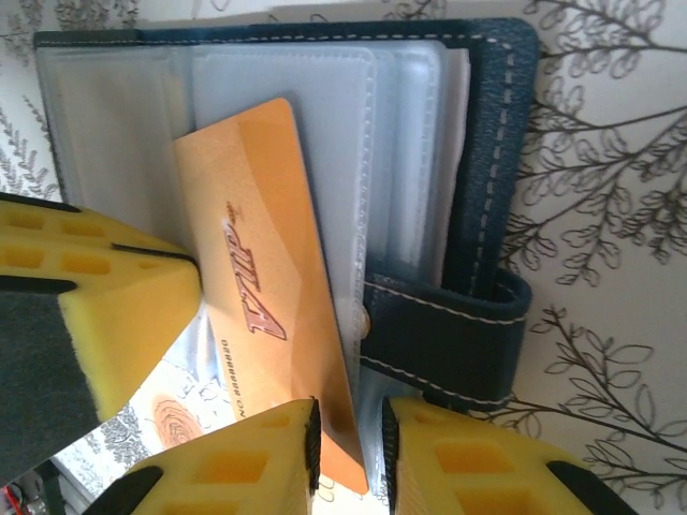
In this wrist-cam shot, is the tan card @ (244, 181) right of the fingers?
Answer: no
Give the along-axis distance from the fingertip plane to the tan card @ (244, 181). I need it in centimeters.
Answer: 1.9
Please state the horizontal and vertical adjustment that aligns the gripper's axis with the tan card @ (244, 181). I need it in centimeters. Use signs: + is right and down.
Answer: [-2.3, -4.8]
